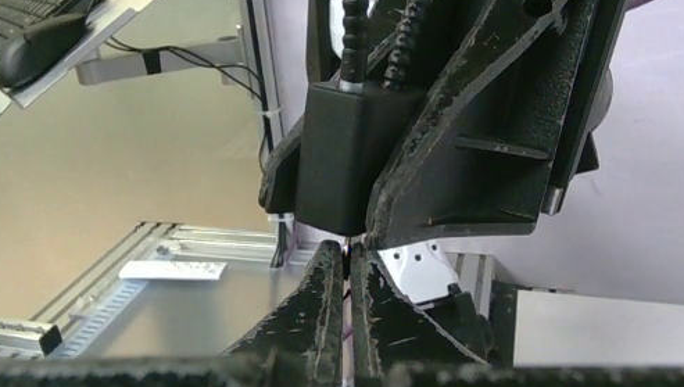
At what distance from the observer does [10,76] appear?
53.1cm

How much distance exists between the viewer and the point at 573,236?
782 millimetres

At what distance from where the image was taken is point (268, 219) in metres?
0.90

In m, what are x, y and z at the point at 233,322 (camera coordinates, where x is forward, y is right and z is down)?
(0.747, -0.134, 0.160)

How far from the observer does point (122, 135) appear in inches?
46.54

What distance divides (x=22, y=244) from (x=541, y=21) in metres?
1.46

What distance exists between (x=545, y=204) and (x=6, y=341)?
757 millimetres

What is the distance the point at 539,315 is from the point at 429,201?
2.009 feet

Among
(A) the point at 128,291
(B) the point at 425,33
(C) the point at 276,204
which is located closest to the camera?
(C) the point at 276,204

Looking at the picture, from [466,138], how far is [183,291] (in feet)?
2.35

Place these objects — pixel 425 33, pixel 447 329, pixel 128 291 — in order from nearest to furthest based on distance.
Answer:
pixel 425 33
pixel 447 329
pixel 128 291

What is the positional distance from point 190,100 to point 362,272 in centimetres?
96.2

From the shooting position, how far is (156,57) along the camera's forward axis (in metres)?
0.74

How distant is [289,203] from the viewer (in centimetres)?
13.2

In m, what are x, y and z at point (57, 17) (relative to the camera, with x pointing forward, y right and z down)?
(0.566, -0.271, -0.168)

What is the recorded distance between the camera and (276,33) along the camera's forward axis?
0.77m

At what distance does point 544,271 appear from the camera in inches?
32.17

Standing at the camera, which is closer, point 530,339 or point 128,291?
point 530,339

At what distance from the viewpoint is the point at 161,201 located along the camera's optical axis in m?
1.25

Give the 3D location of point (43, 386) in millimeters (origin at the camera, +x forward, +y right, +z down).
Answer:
(35, -17, 11)

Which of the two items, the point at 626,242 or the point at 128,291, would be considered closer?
the point at 626,242

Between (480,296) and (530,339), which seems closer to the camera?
(530,339)

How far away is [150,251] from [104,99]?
1.292 feet
